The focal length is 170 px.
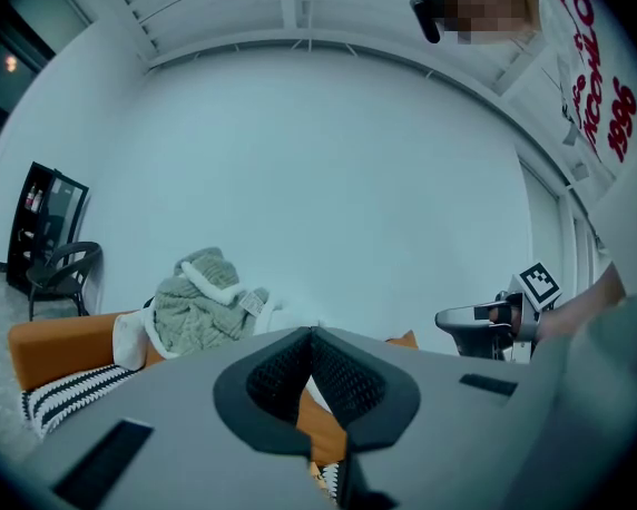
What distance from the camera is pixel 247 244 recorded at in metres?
0.66

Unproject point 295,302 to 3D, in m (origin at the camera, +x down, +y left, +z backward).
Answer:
(0.175, 0.083, -0.604)

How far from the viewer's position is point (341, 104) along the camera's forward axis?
75.7 cm

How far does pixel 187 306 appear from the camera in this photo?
1.307 ft

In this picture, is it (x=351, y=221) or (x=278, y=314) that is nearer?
(x=278, y=314)

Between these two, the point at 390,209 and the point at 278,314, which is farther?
the point at 390,209

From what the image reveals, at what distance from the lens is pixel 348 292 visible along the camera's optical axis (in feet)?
2.16

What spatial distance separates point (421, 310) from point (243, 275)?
0.77 meters

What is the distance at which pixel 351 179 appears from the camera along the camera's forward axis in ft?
2.32

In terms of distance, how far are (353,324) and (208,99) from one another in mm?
1606

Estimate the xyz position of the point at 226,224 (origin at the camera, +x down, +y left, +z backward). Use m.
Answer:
(-0.131, 0.400, -0.662)

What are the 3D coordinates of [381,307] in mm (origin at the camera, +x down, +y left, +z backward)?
(218, -258, -660)

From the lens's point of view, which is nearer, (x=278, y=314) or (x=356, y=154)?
(x=278, y=314)

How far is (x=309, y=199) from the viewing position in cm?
68.8

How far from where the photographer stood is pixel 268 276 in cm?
64.9

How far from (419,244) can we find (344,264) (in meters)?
0.36

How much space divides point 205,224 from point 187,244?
130 millimetres

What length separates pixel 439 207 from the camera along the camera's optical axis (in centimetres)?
72.2

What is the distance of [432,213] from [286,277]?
738mm

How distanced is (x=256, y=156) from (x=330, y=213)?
0.46m

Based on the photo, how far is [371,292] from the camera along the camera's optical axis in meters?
0.66
